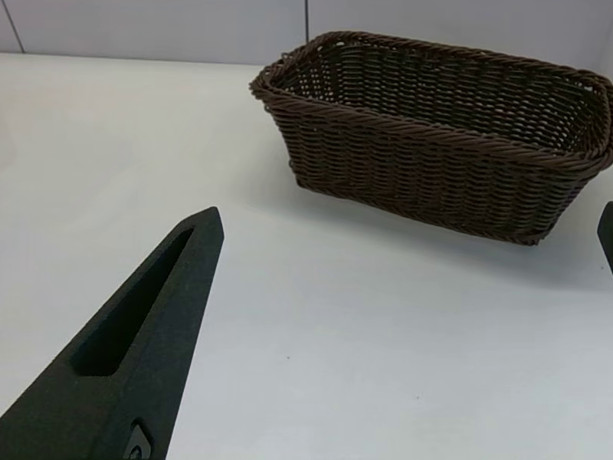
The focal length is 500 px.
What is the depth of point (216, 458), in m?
0.262
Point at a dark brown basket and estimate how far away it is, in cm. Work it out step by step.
Position in the image: (443, 132)
Endpoints: (256, 99), (608, 167)
Size in pixels = √((608 - 256)² + (167 - 99)²) = 359 px
Real size ≈ 26.3 cm
Distance from the camera = focal length · real size / size in pixels = 500 · 26.3 / 359 = 36.6 cm
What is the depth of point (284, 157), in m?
0.508
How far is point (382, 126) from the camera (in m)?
0.362
